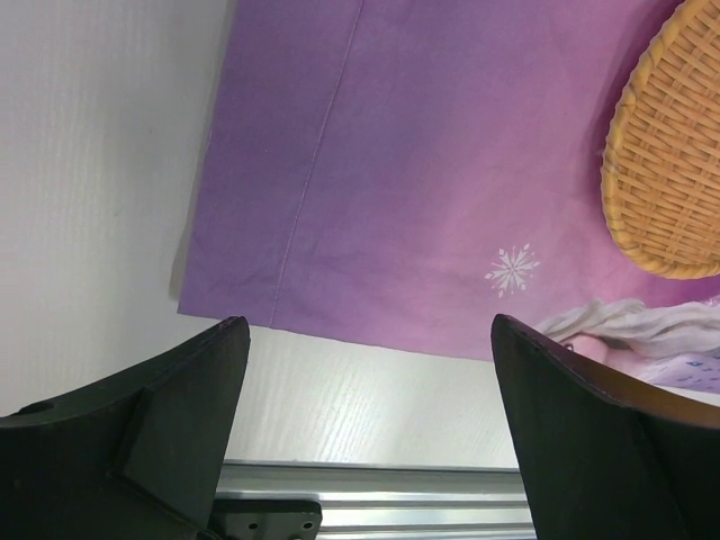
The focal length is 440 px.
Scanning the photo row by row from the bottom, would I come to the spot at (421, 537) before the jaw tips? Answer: Yes.
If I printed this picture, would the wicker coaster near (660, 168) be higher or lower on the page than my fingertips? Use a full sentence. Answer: In the picture, the wicker coaster near (660, 168) appears higher than the fingertips.
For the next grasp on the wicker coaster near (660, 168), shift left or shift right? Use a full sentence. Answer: With the gripper as reference, the wicker coaster sits to the right.
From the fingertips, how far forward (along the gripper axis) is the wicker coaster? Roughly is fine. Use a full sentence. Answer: Along the tool axis, the wicker coaster sits beyond the tool tip by 12 centimeters.
